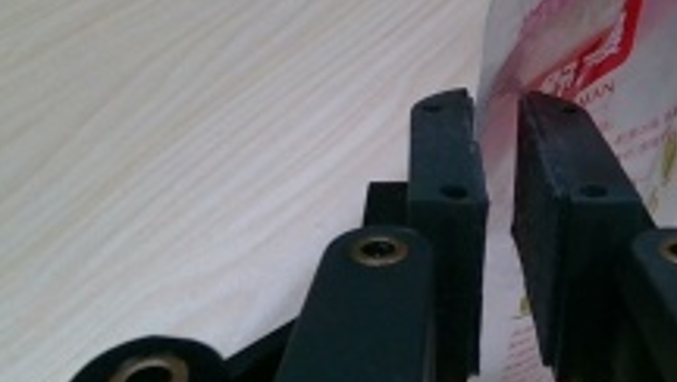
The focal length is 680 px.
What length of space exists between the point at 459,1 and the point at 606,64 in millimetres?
292

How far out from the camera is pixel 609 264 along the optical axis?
75mm

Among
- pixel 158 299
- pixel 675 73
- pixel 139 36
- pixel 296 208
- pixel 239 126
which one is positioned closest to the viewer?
pixel 675 73

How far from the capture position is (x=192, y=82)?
349mm

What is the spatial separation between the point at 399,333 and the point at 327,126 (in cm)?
27.5

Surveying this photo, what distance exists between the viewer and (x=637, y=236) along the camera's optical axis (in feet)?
0.237

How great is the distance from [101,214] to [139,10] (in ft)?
0.429

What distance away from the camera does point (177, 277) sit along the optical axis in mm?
286

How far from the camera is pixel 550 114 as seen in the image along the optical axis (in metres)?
0.098

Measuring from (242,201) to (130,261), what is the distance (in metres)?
0.050

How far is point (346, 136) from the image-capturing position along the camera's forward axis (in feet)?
1.084

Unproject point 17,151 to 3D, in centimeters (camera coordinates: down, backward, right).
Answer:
(-1.8, -32.3, -13.9)

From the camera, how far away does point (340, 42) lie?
1.210 feet

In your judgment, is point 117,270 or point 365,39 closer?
point 117,270

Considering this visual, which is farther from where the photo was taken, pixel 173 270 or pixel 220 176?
pixel 220 176

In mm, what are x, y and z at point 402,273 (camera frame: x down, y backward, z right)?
(8, -70, 7)

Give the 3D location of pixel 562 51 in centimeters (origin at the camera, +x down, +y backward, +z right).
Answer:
(-2.2, -10.4, 3.6)

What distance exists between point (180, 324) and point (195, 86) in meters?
0.126

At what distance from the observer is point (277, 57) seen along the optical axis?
360 millimetres

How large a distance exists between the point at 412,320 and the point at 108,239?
0.253 metres

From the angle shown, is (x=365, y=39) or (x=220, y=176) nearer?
(x=220, y=176)

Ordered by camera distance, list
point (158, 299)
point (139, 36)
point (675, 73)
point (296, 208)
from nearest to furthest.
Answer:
point (675, 73), point (158, 299), point (296, 208), point (139, 36)

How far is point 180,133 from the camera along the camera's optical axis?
0.330 metres
